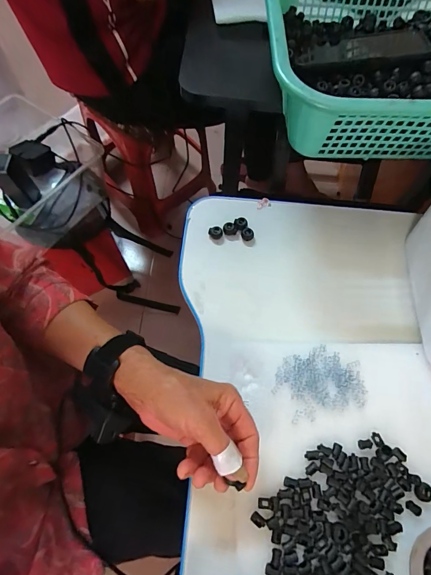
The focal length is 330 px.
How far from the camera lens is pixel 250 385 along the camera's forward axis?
1.254 feet

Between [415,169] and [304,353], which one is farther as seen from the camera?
[415,169]

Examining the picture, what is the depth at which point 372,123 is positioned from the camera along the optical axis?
0.331 metres

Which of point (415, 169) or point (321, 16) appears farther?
point (415, 169)

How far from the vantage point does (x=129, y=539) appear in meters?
0.404

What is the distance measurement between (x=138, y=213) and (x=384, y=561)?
3.755ft

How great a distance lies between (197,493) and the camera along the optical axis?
345 millimetres

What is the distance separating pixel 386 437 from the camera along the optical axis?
35.0cm

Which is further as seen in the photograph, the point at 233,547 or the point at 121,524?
the point at 121,524

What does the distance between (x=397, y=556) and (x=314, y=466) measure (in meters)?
0.108

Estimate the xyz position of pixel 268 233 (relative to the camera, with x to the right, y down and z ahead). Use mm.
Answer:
(78, -78, 478)

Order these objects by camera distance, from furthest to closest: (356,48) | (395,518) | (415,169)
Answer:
(415,169)
(356,48)
(395,518)

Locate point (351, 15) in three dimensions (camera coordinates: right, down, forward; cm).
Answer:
(20.0, -39.8, 48.0)

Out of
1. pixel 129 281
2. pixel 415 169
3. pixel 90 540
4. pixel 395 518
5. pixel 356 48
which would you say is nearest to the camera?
pixel 395 518

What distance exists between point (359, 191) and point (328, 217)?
249 millimetres

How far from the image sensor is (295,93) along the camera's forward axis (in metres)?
0.302

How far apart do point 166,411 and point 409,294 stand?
0.357 m

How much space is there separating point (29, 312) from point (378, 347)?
1.311ft

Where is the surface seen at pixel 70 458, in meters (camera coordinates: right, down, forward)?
(-0.186, 0.219, 0.431)

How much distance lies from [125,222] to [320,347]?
39.71 inches

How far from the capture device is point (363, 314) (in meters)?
0.429

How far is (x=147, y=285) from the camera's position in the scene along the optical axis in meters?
1.171

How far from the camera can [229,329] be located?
1.360 ft
